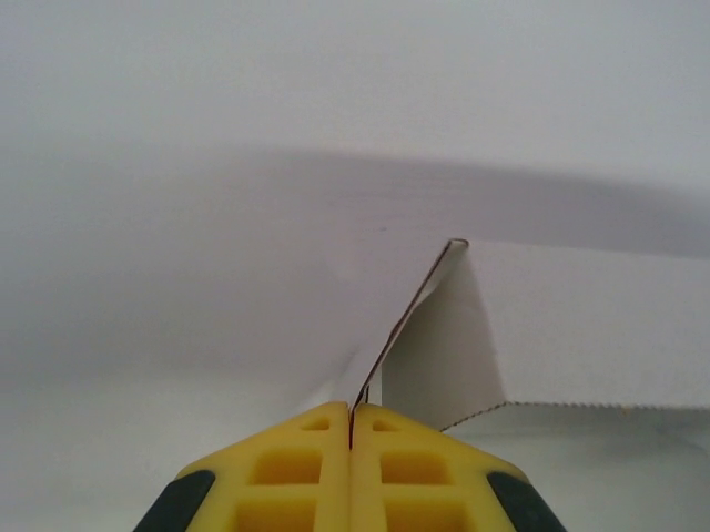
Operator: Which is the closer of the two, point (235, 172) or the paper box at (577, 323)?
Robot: Measured from the camera, the closer of point (235, 172) and the paper box at (577, 323) is the paper box at (577, 323).
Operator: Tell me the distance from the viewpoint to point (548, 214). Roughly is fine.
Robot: The camera's distance to point (548, 214) comes out to 9 inches.
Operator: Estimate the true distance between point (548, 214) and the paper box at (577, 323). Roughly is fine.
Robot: The Euclidean distance from point (548, 214) to the paper box at (577, 323) measures 6 inches.
